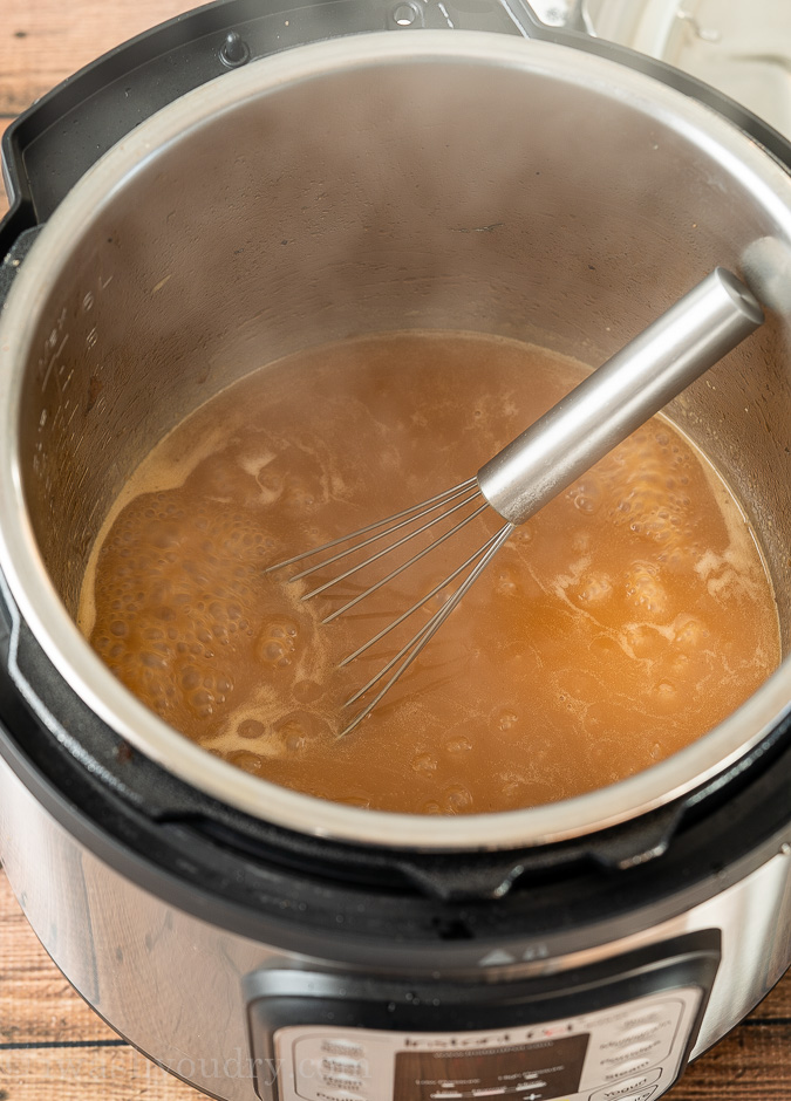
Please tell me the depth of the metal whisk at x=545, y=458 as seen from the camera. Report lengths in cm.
46 centimeters
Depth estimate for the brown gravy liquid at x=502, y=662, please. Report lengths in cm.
51 centimeters
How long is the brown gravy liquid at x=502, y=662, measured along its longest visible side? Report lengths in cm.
22 centimeters
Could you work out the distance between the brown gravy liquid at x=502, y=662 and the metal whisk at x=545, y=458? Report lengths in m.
0.08 meters
